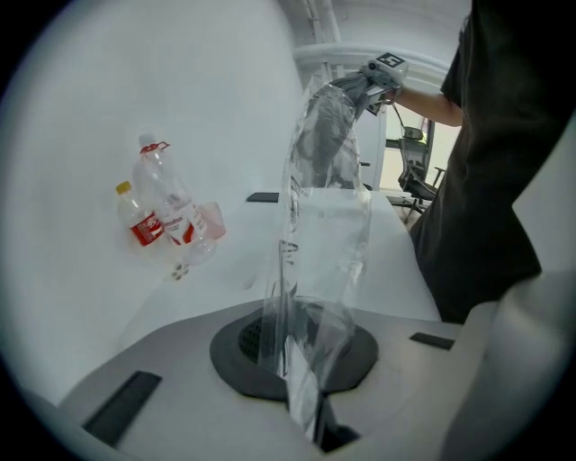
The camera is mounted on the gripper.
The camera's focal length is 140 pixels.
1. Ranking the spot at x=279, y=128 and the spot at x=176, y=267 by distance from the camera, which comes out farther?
The spot at x=279, y=128.
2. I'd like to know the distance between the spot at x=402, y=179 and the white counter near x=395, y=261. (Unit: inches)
About 81.8 inches.
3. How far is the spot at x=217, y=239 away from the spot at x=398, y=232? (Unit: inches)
About 20.5 inches.
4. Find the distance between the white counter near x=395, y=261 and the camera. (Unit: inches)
About 9.5 inches.
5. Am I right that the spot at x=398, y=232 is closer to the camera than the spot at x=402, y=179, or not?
Yes.
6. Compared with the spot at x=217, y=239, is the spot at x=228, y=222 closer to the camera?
No.
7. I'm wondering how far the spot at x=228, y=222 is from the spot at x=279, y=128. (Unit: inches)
About 30.3 inches.
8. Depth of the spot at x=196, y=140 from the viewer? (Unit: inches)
About 11.7 inches.
